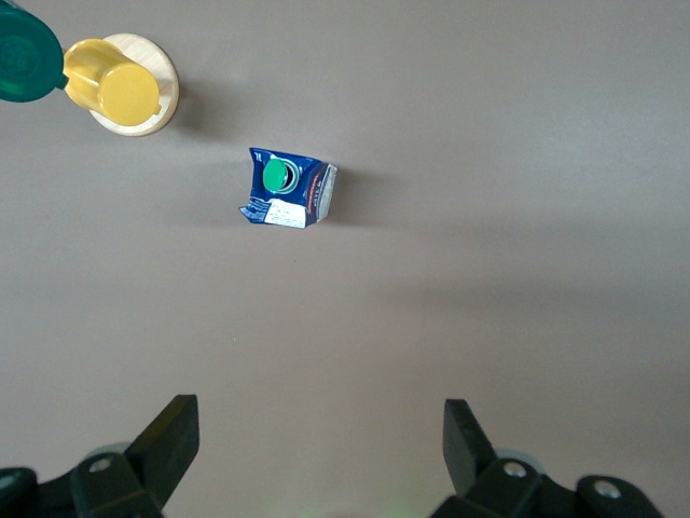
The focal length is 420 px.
> what depth is the green cap at column 32, row 64 at
[inches]
approximately 12.4 in
> please estimate depth for the translucent yellow cup at column 111, row 85
[inches]
approximately 16.5 in
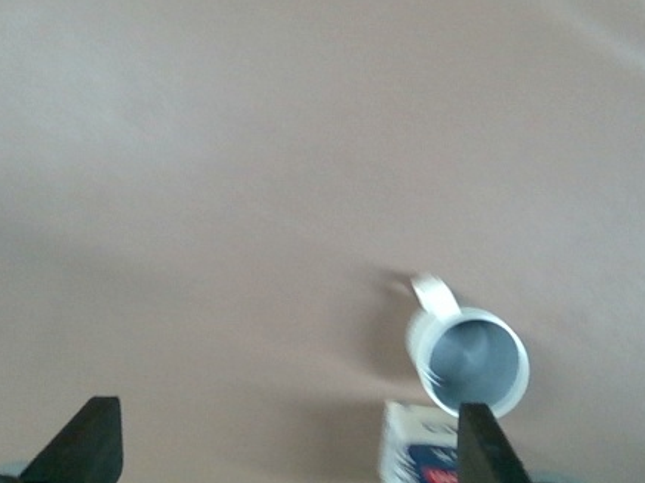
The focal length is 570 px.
> what depth is the cup at column 467, row 356 at
[inches]
approximately 21.2 in
